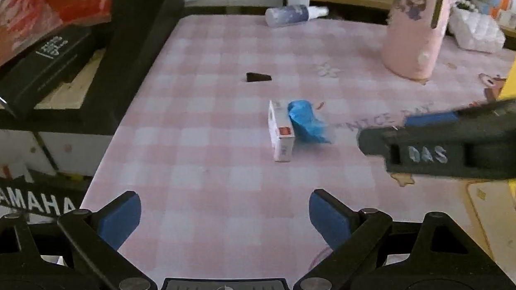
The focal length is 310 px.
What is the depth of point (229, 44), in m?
0.472
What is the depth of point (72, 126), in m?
0.363
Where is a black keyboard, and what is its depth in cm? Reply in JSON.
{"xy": [126, 58], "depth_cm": 39.7}
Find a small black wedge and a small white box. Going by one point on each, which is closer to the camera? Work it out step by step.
Small black wedge: pixel (259, 77), depth: about 39.1 cm
Small white box: pixel (281, 135), depth: about 28.4 cm
Comparison: 28.4 < 39.1
Answer: small white box
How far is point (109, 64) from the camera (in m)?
0.392
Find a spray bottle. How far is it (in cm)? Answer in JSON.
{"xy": [294, 15], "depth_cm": 50.3}
